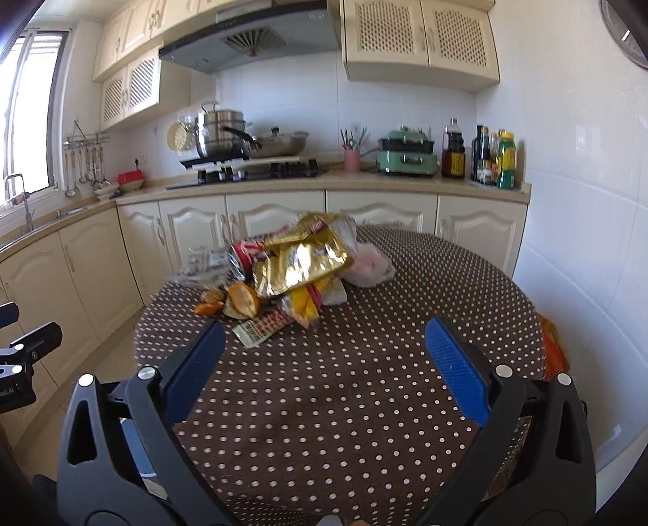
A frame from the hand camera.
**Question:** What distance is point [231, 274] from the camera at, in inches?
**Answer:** About 15.0 in.

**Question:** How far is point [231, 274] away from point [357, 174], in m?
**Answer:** About 0.808 m.

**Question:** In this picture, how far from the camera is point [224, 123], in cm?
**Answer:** About 107.5 cm.

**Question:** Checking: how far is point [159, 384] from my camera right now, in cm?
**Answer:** About 6.1 cm.

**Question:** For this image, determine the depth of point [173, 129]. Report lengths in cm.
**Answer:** About 138.4 cm.

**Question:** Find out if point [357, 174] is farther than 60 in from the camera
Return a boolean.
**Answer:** False

